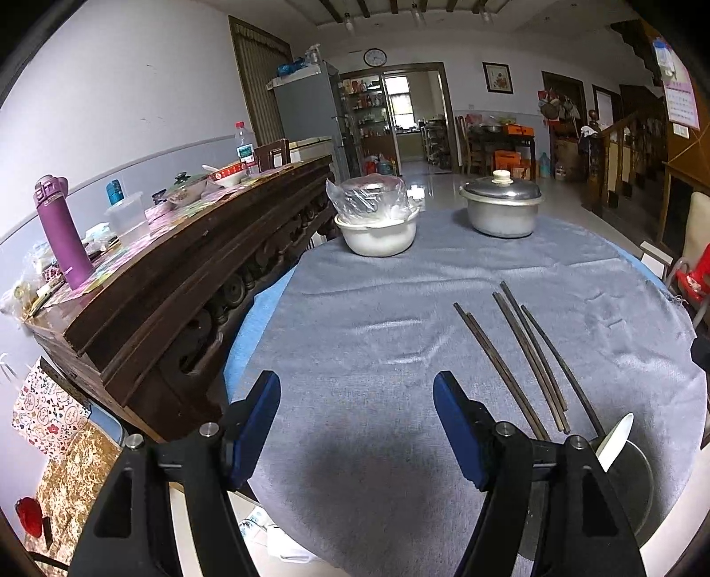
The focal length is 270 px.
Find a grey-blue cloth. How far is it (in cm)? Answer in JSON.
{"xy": [358, 473], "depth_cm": 21.8}
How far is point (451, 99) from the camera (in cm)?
327.3
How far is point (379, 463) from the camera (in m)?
0.223
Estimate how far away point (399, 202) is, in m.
0.490
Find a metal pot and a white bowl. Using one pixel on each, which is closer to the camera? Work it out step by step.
Metal pot: at (504, 203), depth ≈ 46.9 cm
White bowl: at (368, 241), depth ≈ 52.4 cm
Depths: 46.9 < 52.4
Closer: metal pot
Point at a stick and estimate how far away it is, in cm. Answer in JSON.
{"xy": [566, 369], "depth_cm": 24.6}
